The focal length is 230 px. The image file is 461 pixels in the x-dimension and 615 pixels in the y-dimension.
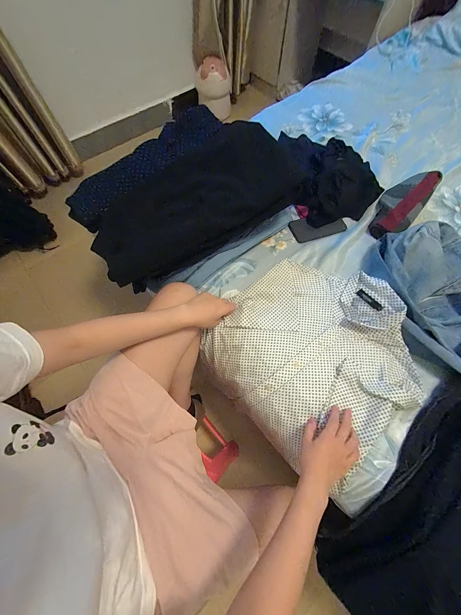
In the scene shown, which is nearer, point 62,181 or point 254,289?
point 254,289

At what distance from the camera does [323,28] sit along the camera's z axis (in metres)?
1.650

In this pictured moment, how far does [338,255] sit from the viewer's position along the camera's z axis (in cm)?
64.0

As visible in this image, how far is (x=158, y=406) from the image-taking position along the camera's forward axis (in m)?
0.474

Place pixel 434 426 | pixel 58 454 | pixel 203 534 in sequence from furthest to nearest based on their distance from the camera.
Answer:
pixel 434 426 → pixel 203 534 → pixel 58 454

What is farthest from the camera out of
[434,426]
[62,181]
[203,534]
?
[62,181]

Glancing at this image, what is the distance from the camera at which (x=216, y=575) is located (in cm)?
36.7

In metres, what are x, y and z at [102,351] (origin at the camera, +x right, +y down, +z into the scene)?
(-0.223, 0.077, 0.401)

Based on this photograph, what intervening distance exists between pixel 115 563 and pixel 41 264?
1.428 metres

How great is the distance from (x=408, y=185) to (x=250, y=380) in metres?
0.785

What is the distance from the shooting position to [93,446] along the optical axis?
15.11 inches

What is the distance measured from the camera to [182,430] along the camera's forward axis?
1.634 ft

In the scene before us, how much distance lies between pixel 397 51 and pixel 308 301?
1.421 metres

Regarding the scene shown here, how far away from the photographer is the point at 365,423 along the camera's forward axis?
17.89 inches

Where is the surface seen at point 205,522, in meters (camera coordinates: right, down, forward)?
(-0.044, 0.379, 0.406)

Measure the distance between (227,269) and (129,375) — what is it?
0.341m

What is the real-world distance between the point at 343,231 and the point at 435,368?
1.379 ft

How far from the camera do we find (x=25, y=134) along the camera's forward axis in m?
1.092

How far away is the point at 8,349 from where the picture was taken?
276mm

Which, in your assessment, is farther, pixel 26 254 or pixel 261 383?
pixel 26 254

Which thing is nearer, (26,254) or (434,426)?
(434,426)

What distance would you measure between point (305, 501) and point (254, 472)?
65.2 cm

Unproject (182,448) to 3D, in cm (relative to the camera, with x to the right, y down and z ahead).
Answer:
(-9.8, 29.0, 47.4)
